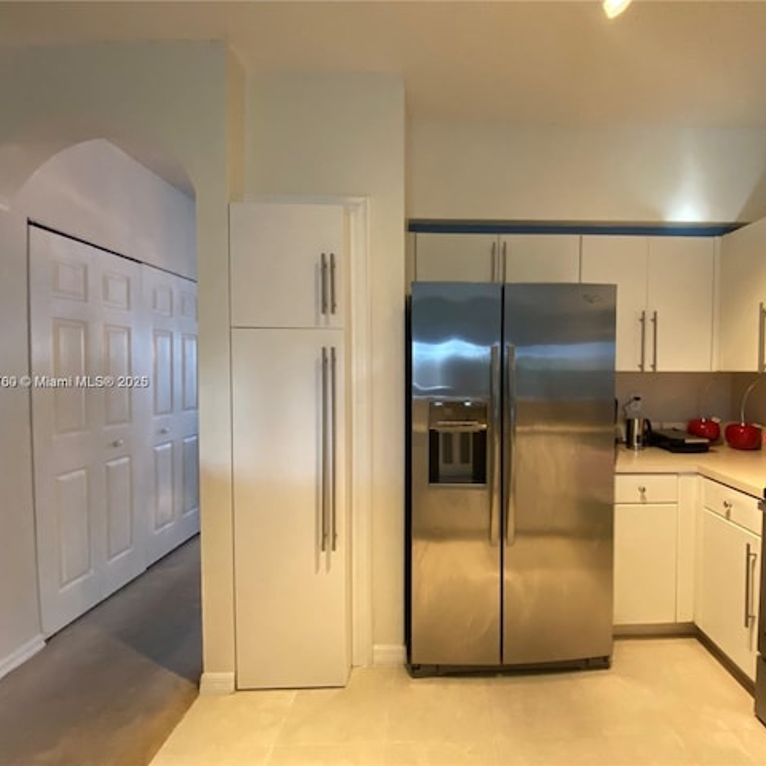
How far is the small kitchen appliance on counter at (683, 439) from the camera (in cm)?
267.0
